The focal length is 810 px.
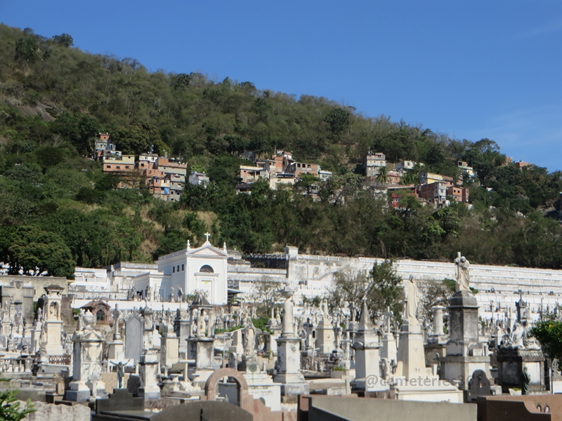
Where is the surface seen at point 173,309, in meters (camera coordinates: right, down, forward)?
(-6.52, 6.01, 49.31)

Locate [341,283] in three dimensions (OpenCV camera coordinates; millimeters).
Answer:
(4186, 5057, 55781)

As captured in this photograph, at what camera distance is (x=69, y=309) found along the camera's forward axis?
1807 inches

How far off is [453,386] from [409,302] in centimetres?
434

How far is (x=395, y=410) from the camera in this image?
14.9m

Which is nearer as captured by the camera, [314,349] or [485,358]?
[485,358]

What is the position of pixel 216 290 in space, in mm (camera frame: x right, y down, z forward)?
(-4498, 5568, 56062)

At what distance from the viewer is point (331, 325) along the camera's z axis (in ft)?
107

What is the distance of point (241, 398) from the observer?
1532cm

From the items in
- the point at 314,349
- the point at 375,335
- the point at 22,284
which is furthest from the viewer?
the point at 22,284

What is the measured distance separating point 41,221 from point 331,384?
152 ft

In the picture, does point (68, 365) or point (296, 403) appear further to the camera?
point (68, 365)

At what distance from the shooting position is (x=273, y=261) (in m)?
66.7

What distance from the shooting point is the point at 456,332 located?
2000 centimetres

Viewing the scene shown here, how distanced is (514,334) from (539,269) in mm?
59940

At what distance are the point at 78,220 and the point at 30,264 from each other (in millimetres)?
10182

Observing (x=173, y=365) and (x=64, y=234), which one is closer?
(x=173, y=365)

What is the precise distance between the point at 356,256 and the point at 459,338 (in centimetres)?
5589

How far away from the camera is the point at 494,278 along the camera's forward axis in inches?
2785

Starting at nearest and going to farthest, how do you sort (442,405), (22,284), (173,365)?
1. (442,405)
2. (173,365)
3. (22,284)

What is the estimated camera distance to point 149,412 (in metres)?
15.1

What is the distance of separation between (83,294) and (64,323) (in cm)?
833

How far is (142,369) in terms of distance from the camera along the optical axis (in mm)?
17516
